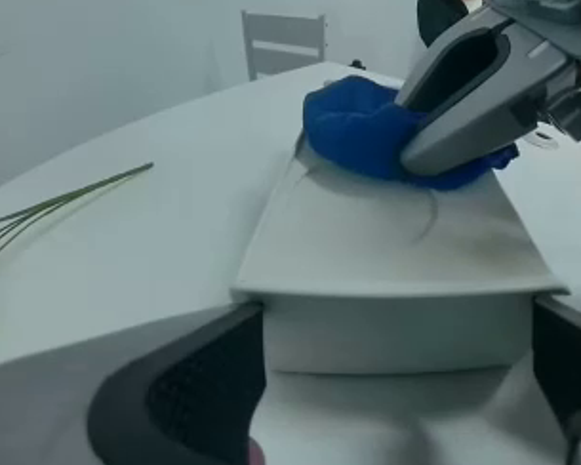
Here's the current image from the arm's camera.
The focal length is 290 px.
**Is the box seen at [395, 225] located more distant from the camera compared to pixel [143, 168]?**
No

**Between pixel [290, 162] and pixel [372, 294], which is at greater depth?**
pixel [290, 162]

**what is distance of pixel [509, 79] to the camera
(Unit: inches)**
4

